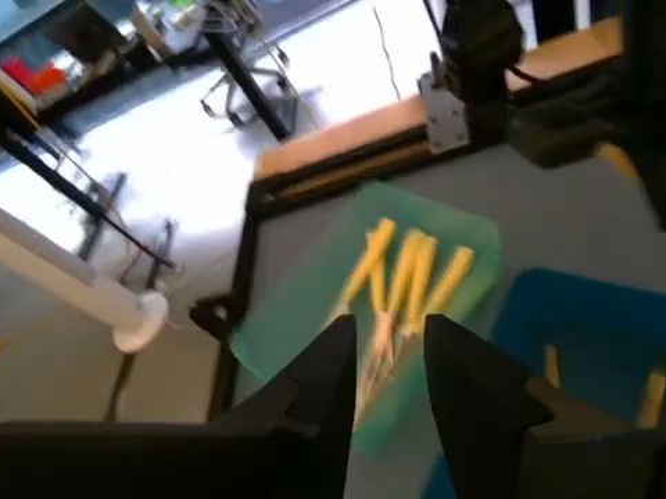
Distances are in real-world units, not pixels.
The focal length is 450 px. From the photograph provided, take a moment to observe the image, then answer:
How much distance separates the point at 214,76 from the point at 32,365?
2.17 m

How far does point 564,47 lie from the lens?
599 millimetres

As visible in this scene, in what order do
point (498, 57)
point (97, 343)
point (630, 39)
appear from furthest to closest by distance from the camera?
point (97, 343) > point (498, 57) > point (630, 39)

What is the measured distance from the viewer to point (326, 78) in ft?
8.60

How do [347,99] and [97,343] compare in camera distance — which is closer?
[97,343]

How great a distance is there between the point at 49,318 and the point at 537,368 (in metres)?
2.66

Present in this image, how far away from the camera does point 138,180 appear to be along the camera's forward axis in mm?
2901

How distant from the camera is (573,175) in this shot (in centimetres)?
48.5

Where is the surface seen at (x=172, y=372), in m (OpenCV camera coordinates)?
(-0.634, 0.487, 1.788)

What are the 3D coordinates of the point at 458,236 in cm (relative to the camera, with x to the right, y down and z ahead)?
(13.3, -1.4, 47.2)

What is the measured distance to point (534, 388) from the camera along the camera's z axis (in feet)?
0.22

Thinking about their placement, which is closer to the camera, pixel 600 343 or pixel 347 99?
pixel 600 343

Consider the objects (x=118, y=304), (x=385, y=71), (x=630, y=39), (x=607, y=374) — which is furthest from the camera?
(x=385, y=71)

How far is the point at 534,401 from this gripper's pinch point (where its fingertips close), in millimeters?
48

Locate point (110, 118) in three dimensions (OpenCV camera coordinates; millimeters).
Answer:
(-1755, -1034, 3587)

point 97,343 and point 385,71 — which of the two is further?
point 385,71

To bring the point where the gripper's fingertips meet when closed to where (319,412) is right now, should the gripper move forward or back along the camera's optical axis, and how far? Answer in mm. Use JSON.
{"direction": "back", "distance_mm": 48}

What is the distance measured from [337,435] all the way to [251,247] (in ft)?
1.94

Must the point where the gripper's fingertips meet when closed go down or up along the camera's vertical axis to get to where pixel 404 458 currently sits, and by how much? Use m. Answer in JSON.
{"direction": "down", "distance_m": 0.164}

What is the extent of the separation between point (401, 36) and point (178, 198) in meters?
1.56

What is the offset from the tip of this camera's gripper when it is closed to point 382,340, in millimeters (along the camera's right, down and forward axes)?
(38, 74, 356)

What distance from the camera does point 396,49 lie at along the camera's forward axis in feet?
8.17

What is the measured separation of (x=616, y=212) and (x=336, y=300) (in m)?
0.31

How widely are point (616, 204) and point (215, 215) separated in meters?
2.05

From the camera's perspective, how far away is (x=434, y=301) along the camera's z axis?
0.46m

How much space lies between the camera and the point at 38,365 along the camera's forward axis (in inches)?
87.44

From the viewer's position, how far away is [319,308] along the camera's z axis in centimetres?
53.1
